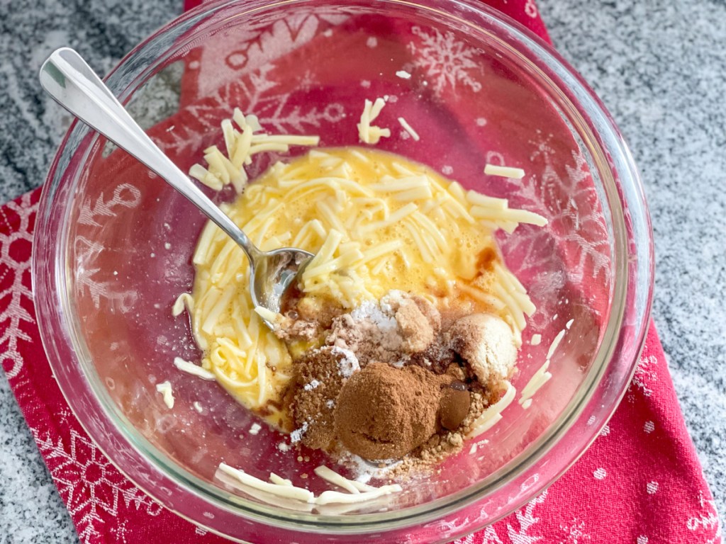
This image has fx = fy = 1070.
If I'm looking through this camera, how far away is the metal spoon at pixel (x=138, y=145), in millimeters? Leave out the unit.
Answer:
415
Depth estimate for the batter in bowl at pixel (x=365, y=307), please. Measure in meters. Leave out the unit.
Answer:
0.445
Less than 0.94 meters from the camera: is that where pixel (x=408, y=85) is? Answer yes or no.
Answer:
Yes
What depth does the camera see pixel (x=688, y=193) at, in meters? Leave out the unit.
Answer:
0.477
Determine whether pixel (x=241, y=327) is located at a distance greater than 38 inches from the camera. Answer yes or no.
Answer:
No
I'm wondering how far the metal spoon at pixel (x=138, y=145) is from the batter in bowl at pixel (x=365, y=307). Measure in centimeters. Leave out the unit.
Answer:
11.3
